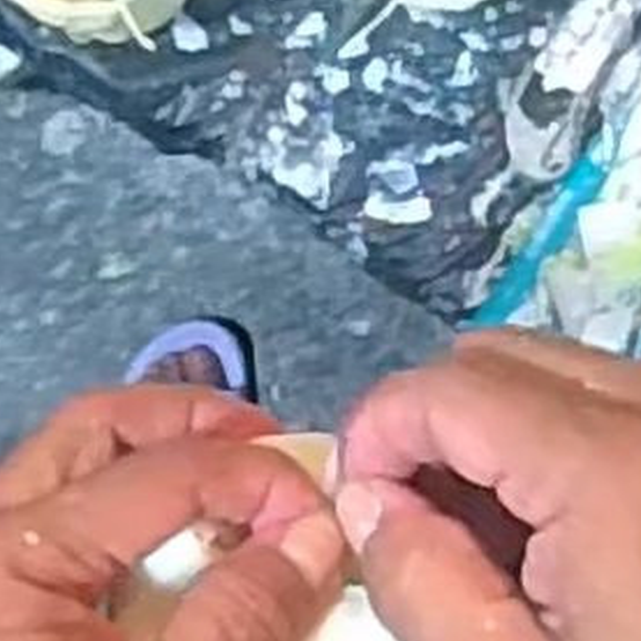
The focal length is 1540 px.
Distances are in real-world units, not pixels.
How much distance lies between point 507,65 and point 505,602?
0.352 metres

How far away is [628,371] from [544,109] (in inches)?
12.17

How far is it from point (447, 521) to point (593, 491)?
1.63 inches

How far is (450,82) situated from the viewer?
62.4cm

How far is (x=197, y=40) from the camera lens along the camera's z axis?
2.025 feet

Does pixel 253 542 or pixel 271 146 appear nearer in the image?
pixel 253 542

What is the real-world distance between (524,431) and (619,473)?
0.022m

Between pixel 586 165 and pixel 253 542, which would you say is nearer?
pixel 253 542

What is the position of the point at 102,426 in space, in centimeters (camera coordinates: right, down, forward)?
(-4.8, 2.3, 35.8)

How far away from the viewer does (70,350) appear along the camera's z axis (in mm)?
1280

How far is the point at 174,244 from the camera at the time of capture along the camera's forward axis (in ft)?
4.176

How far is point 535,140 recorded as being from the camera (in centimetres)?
61.2

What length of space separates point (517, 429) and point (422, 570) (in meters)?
0.036

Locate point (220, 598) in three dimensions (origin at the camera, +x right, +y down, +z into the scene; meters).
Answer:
(-0.020, 0.057, 0.327)

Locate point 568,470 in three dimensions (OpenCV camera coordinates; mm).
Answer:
(47, 29, 293)

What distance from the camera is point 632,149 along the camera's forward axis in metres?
0.614

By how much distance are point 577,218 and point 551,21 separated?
0.270ft

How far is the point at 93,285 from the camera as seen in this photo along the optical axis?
1.270 metres

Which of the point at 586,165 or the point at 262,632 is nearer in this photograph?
the point at 262,632

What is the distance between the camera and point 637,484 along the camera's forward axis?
28.8 centimetres

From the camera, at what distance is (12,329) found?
1293mm
